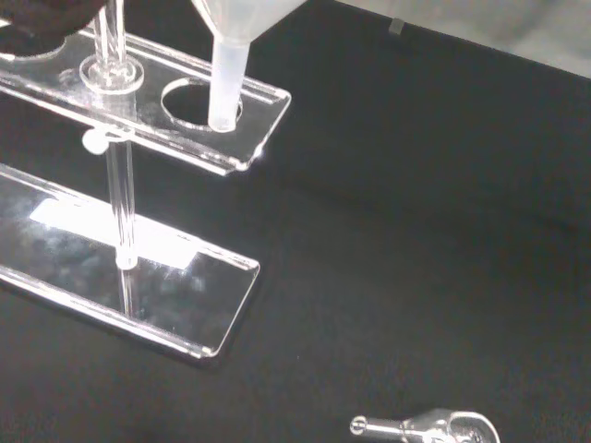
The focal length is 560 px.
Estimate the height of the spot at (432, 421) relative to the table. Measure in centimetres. Roughly 2.1 centimetres.
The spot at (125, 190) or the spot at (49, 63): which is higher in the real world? The spot at (49, 63).
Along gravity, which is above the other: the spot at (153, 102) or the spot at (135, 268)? The spot at (153, 102).
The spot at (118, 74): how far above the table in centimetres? Roughly 18.6 centimetres.
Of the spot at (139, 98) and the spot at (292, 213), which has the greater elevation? The spot at (139, 98).
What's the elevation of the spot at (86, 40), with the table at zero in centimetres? Roughly 18.5 centimetres.
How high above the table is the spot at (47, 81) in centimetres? Roughly 18.5 centimetres.
